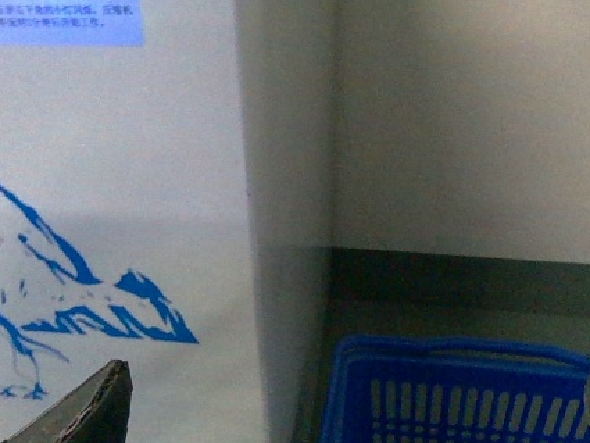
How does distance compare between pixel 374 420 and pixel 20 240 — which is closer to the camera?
pixel 20 240

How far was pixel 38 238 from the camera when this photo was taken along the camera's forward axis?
0.974 ft

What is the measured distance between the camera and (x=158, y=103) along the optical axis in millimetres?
257

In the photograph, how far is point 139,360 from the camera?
334 millimetres

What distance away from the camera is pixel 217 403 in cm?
35.0

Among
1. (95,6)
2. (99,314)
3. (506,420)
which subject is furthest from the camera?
(506,420)

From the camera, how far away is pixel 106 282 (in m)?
0.307

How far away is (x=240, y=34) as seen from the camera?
0.800 feet

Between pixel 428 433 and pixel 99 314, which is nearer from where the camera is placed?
pixel 99 314

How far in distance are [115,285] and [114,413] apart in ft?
0.744

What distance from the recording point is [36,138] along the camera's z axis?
10.64 inches

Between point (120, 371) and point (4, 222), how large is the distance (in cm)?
23.7

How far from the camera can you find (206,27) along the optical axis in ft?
0.782

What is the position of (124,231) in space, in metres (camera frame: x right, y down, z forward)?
(-0.089, 0.005, 0.291)

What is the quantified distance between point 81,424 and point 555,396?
54.3cm

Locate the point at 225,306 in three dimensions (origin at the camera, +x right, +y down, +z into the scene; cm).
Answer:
(-3.9, 4.7, 30.8)

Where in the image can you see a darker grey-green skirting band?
(476, 282)

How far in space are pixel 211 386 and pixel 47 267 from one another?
120mm
